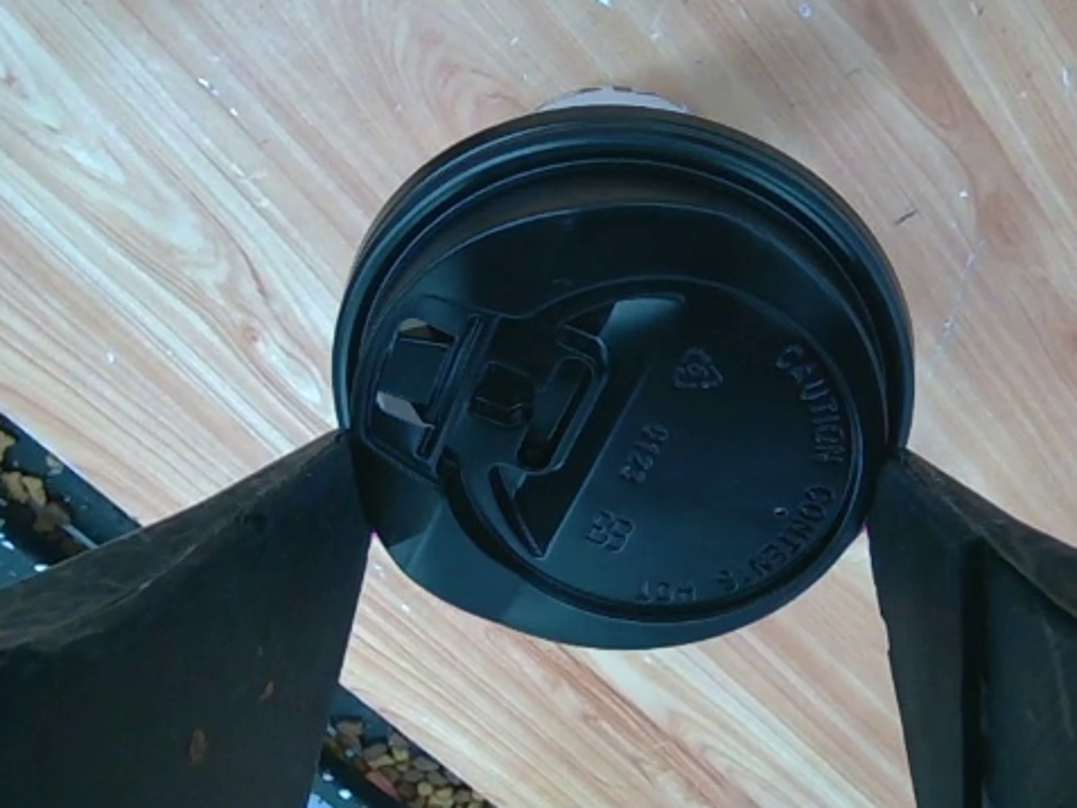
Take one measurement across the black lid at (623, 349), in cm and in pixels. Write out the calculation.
Actual size ≈ 8.1 cm
Edge pixels: (623, 107), (623, 646)
Size in the image = 646 - 107 = 539 px
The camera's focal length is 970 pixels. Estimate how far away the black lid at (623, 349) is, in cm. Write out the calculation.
Distance from the camera = focal length * actual size / size in the image = 970 * 8.1 / 539 = 14.6 cm
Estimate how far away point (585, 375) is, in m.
0.134
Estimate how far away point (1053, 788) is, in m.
0.075
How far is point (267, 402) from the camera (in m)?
0.287
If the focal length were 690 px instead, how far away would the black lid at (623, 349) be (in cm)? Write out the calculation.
Distance from the camera = focal length * actual size / size in the image = 690 * 8.1 / 539 = 10.4 cm
